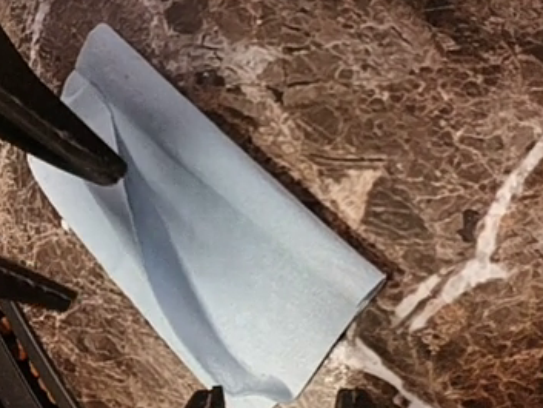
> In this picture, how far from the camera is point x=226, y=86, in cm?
16.3 cm
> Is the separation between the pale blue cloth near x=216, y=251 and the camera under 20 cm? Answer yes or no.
Yes
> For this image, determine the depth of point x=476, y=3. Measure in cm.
13.4 cm
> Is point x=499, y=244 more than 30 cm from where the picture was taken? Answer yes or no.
No
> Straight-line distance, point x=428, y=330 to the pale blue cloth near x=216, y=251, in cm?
6.6 cm
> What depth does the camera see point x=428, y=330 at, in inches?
5.3 in
